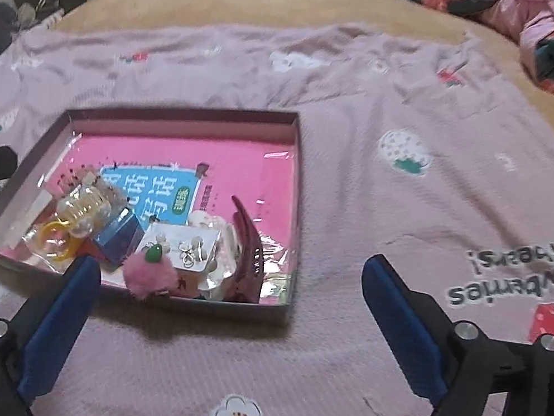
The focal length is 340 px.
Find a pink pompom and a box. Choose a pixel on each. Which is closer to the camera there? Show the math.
Pink pompom: pixel (145, 277), depth ~ 21.5 cm
Box: pixel (177, 162), depth ~ 37.6 cm
Comparison: 21.5 < 37.6
Answer: pink pompom
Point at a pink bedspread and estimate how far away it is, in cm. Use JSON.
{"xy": [430, 164], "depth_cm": 32.2}
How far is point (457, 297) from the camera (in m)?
0.216
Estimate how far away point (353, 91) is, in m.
0.449
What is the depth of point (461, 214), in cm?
27.0
